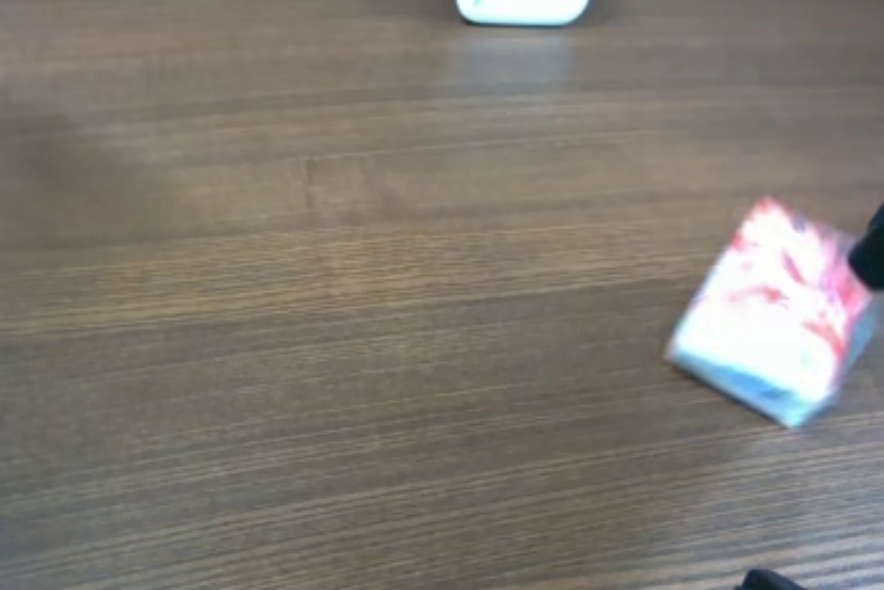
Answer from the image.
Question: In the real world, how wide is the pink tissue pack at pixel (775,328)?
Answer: about 0.063m

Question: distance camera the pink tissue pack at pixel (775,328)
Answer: about 0.275m

